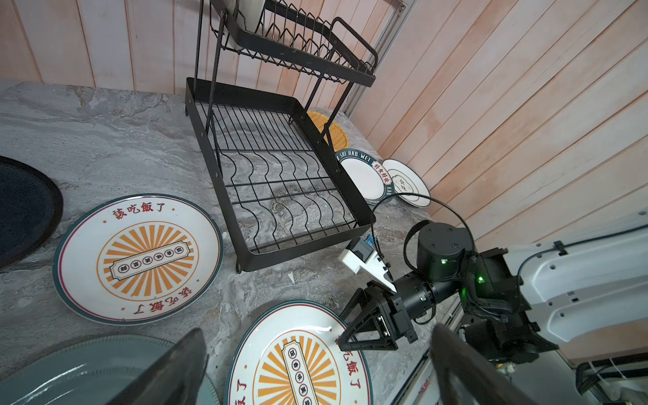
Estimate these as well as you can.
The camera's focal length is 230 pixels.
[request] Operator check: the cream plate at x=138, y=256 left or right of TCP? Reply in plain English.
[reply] The cream plate at x=138, y=256? left.
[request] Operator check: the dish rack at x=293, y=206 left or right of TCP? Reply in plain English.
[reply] The dish rack? left.
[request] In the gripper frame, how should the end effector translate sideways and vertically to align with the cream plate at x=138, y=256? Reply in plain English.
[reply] Shift 238mm to the left and 103mm down.
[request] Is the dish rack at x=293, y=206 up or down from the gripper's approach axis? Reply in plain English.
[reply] It's down in the gripper's frame.
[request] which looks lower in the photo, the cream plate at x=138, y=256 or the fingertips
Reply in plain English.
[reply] In the photo, the fingertips appear lower than the cream plate at x=138, y=256.
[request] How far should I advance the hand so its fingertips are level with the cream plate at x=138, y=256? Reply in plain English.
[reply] Close to 189mm.
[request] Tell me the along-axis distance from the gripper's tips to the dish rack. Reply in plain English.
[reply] About 381mm along the axis.
